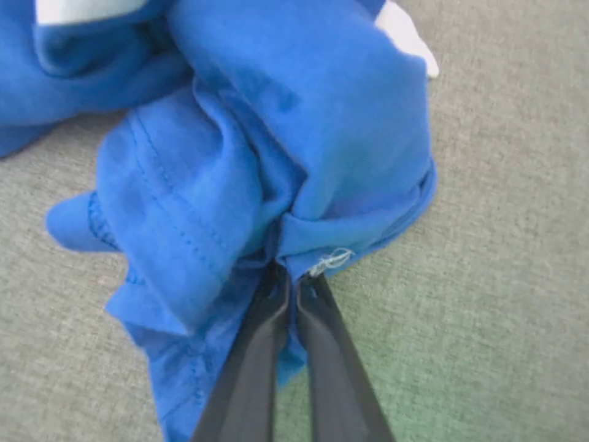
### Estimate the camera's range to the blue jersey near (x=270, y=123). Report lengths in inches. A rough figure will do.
3

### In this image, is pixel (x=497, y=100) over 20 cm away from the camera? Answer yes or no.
No

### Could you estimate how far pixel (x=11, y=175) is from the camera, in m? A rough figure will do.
0.11

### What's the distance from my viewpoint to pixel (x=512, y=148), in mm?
133

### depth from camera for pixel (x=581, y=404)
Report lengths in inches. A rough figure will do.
4

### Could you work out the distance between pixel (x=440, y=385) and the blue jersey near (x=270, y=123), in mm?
106

